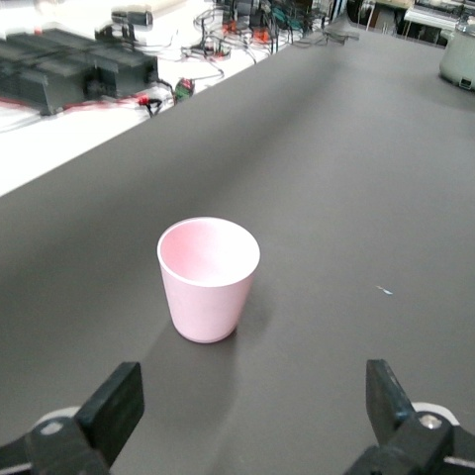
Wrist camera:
how far r the fingers from the pink cup at (208, 254)

0.177 metres

